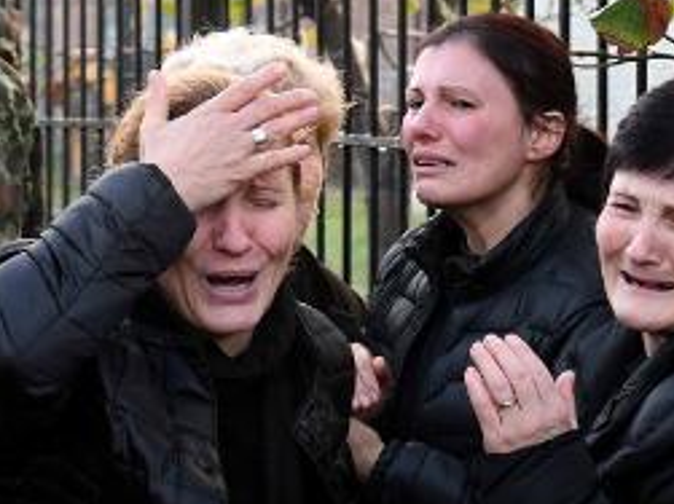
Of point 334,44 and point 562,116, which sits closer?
point 562,116

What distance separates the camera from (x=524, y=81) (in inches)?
163

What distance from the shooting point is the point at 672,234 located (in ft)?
11.2

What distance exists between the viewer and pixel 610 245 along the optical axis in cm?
350

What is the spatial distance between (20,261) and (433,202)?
1128 mm

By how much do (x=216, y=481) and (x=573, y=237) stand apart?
42.1 inches

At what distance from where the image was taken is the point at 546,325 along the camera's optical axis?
382 cm

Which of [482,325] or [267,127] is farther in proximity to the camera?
[482,325]

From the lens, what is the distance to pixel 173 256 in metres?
3.16

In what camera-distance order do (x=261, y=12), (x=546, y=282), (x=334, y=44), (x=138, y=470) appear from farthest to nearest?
(x=261, y=12)
(x=334, y=44)
(x=546, y=282)
(x=138, y=470)

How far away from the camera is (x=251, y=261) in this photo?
333 centimetres

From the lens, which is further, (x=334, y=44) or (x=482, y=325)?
(x=334, y=44)

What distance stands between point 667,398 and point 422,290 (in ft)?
3.17

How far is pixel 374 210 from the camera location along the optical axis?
559 centimetres

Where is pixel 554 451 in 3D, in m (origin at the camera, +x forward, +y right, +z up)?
(3.11, 0.29, -0.27)

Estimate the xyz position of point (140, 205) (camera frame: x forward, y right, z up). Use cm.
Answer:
(315, -27, 6)

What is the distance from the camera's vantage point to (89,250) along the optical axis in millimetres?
3119

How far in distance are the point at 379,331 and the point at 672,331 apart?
0.83m

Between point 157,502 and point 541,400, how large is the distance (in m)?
0.54

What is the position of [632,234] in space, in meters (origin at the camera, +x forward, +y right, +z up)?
(3.44, 0.44, 0.03)

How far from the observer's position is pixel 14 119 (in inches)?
229

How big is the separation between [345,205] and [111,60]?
11.2ft

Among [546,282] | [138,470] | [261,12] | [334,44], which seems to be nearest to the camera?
[138,470]
